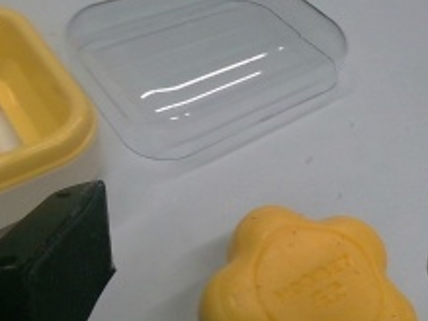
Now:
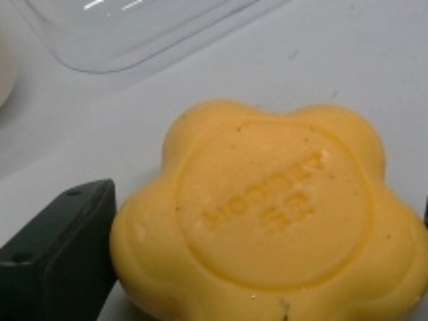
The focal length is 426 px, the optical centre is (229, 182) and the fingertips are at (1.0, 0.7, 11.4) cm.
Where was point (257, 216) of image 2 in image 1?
[310, 296]
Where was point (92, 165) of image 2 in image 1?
[157, 238]
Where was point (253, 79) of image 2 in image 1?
[280, 178]
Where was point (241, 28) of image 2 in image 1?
[273, 137]
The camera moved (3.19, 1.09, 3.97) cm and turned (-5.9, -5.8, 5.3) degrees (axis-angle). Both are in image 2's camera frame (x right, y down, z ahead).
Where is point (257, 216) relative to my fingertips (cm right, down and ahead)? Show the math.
In image 1: (310, 296)
Lens distortion: small
Without the rotation = (310, 296) rotated by (5.9, 5.8, -5.3) degrees = (362, 242)
Parallax in x = 362 − 257 = 105 px
Pixels from centre = 362 − 229 = 133 px
Depth = (focal length × move right − pixels from centre × move ahead) ÷ parallax = (426 × 3.19 − 133 × 3.97) ÷ 105 = (1358.94 − 528.01) ÷ 105 = 830.93 ÷ 105 = 7.9 cm
Right of the camera = (x − centre x) × depth ÷ focal length = (257 − 229) × 7.9 ÷ 426 = 0.5 cm
Down from the camera = (y − centre y) × depth ÷ focal length = (216 − 182) × 7.9 ÷ 426 = 0.6 cm
From the fingertips = (right, down, depth) − fingertips = (0.5, 0.6, 7.9) − (1.0, 0.7, 11.4) = (-0.5, -0.1, -3.5) cm
Between the fingers? maybe
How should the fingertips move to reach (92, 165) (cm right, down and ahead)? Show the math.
In image 1: (157, 238)
Lens distortion: small
Without the rotation = (157, 238) rotated by (5.9, 5.8, -5.3) degrees = (205, 198)
Parallax in x = 205 − 92 = 113 px
Pixels from centre = 205 − 229 = -24 px
Depth = (focal length × move right − pixels from centre × move ahead) ÷ parallax = (426 × 3.19 − (-24) × 3.97) ÷ 113 = (1358.94 − (-95.28)) ÷ 113 = 1454.22 ÷ 113 = 12.9 cm
Right of the camera = (x − centre x) × depth ÷ focal length = (92 − 229) × 12.9 ÷ 426 = -4.1 cm
Down from the camera = (y − centre y) × depth ÷ focal length = (165 − 182) × 12.9 ÷ 426 = -0.5 cm
From the fingertips = (right, down, depth) − fingertips = (-4.1, -0.5, 12.9) − (1.0, 0.7, 11.4) = (-5.1, -1.2, 1.5) cm
Between the fingers? no
